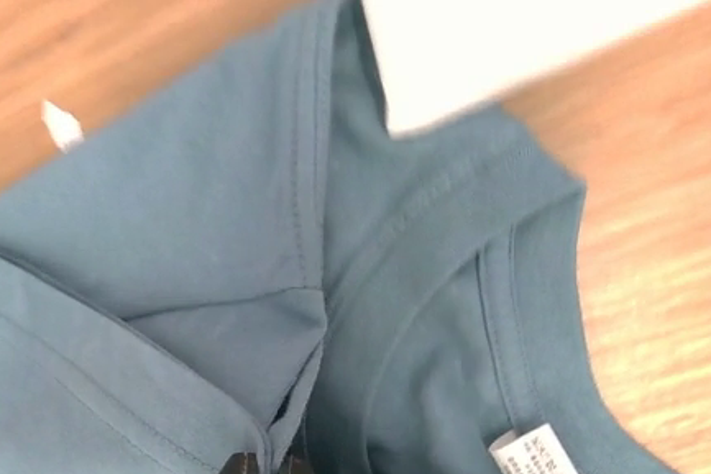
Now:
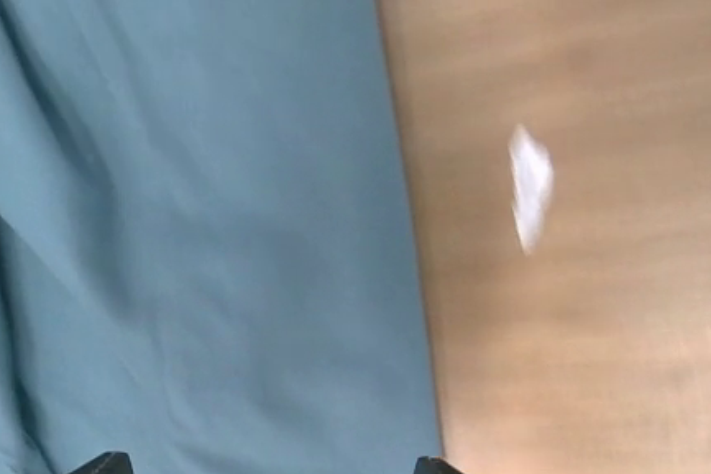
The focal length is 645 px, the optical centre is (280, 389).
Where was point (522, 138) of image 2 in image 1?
[48, 107]
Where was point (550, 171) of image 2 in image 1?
[77, 128]
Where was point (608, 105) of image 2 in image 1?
[96, 65]
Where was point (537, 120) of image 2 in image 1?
[53, 90]
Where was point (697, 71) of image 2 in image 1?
[144, 24]
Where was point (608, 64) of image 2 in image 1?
[84, 34]
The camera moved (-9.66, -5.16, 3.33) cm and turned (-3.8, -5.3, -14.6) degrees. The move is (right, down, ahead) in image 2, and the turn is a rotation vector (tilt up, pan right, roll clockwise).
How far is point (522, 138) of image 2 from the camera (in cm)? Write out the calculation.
Match in image 1: (48, 107)
Lens distortion: small
Without the rotation = (48, 107) rotated by (3.8, 5.3, 14.6) degrees = (190, 19)
Disparity in x = 190 - 522 = -332 px
Pixels from centre = 190 - 280 = -90 px
Depth = (focal length × move right - pixels from centre × move ahead) / disparity = (645 × (-9.66) - (-90) × 3.33) / (-332) = (-6230.7 - (-299.7)) / (-332) = -5931 / (-332) = 17.9 cm
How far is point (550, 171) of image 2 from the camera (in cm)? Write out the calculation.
Match in image 1: (77, 128)
Lens distortion: small
Without the rotation = (77, 128) rotated by (3.8, 5.3, 14.6) degrees = (213, 47)
Disparity in x = 213 - 550 = -337 px
Pixels from centre = 213 - 280 = -67 px
Depth = (focal length × move right - pixels from centre × move ahead) / disparity = (645 × (-9.66) - (-67) × 3.33) / (-337) = (-6230.7 - (-223.11)) / (-337) = -6007.59 / (-337) = 17.8 cm
